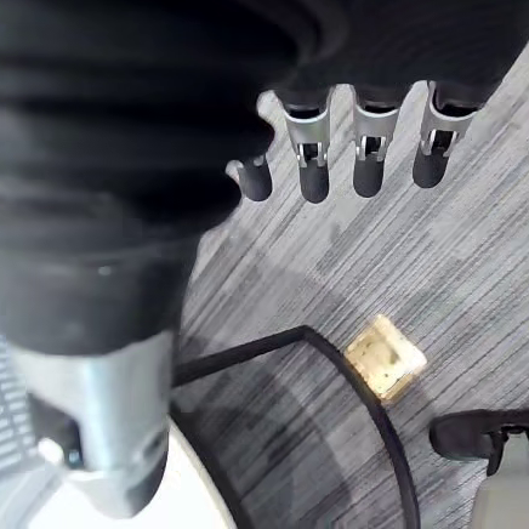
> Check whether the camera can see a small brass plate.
Yes.
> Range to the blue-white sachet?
I'd need a view that shows the blue-white sachet, and this one doesn't.
